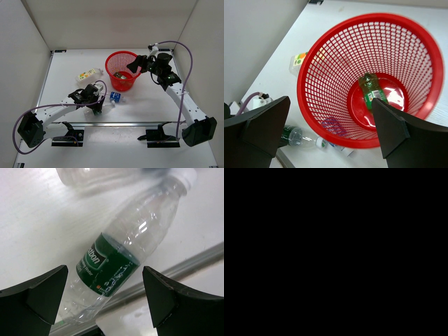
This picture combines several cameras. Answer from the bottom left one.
how far is the hand from the dark green label at (112,263) at the finger tips
(in cm)
1.3
